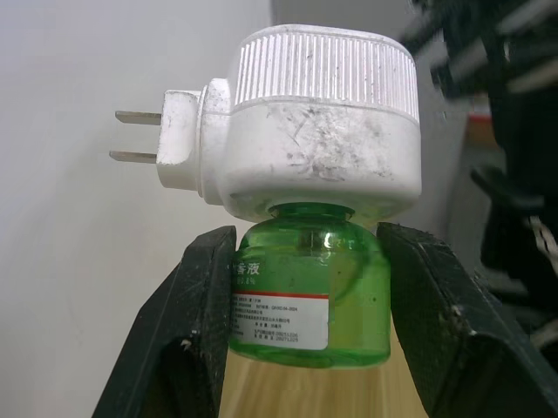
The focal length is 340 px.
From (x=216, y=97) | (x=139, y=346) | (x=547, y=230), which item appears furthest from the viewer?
(x=547, y=230)

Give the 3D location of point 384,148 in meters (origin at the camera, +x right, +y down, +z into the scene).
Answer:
(0.023, -0.013, 0.073)

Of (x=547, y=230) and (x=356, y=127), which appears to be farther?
(x=547, y=230)

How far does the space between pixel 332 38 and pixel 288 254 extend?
5.0 centimetres

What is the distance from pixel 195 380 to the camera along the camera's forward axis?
0.061m

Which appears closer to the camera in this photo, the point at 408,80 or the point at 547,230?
the point at 408,80

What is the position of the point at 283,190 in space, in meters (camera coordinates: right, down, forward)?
(0.001, -0.004, 0.074)

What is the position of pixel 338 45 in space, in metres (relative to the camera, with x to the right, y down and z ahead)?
(0.013, -0.037, 0.077)

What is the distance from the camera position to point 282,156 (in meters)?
0.071

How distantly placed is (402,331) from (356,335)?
13 mm

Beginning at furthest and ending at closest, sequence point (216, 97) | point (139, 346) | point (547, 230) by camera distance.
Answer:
point (547, 230)
point (216, 97)
point (139, 346)

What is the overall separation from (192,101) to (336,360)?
0.227 ft

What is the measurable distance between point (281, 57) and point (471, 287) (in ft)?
0.201

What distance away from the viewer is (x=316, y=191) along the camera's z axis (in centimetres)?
7.3

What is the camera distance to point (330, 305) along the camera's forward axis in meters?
0.074

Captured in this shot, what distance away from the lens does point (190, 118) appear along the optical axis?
8.4 cm

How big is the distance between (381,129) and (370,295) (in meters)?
0.036

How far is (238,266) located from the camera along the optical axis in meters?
0.080

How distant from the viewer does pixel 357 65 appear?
7.5cm

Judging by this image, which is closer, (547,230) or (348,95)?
(348,95)

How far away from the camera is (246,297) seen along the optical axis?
0.252 ft

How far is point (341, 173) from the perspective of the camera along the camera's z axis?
7.1 centimetres

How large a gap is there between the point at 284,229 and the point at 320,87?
3.2cm
